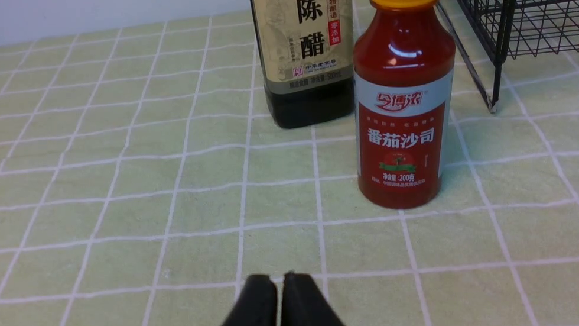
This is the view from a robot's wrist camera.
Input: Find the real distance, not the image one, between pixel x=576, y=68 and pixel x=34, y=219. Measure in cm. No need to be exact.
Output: Approx. 41 centimeters.
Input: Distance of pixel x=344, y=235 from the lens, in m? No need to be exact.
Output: Approx. 0.31 meters.
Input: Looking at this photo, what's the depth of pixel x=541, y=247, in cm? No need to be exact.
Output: Approx. 29 centimeters.
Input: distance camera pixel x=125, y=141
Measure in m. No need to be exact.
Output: Approx. 0.41 meters.
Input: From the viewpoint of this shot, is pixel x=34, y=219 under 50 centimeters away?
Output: Yes.
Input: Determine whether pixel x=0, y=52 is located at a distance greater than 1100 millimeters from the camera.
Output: No.
